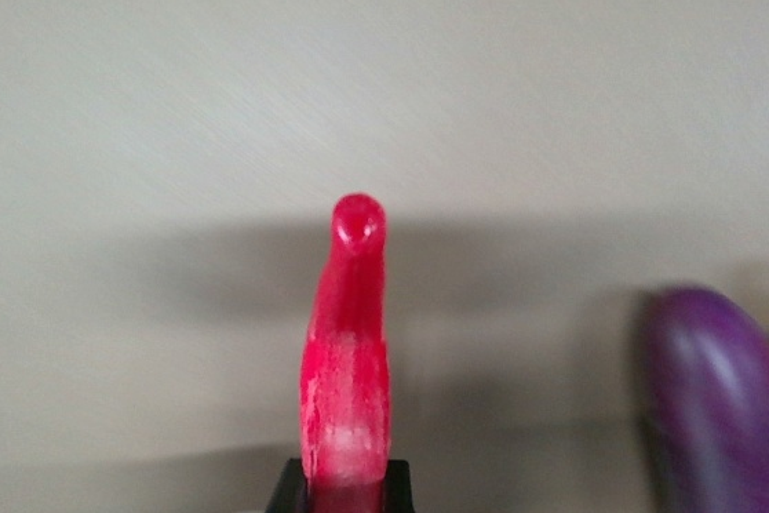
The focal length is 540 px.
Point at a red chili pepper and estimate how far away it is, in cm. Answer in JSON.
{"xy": [345, 377], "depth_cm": 13.1}
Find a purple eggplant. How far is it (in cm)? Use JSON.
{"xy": [735, 436], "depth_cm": 14.5}
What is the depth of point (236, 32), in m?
0.151
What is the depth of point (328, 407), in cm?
13.3
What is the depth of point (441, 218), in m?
0.164
